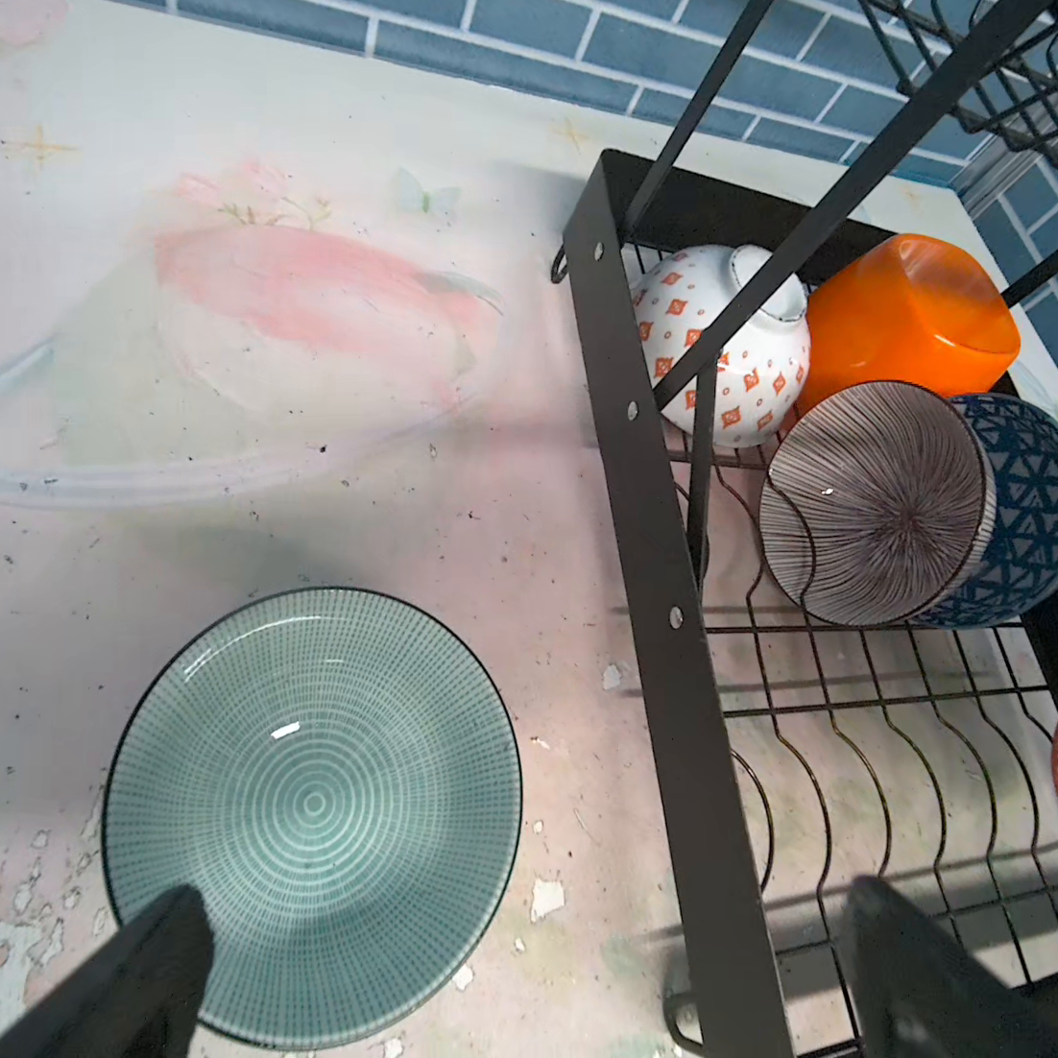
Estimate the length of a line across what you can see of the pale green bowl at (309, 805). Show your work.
Real size ≈ 11.4 cm
Opposite edges: (184, 648), (451, 978)
Size in pixels = √((451 − 184)² + (978 − 648)²) = 424 px
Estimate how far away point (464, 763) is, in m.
0.220
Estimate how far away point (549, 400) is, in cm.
36.8
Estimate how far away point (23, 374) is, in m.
0.275
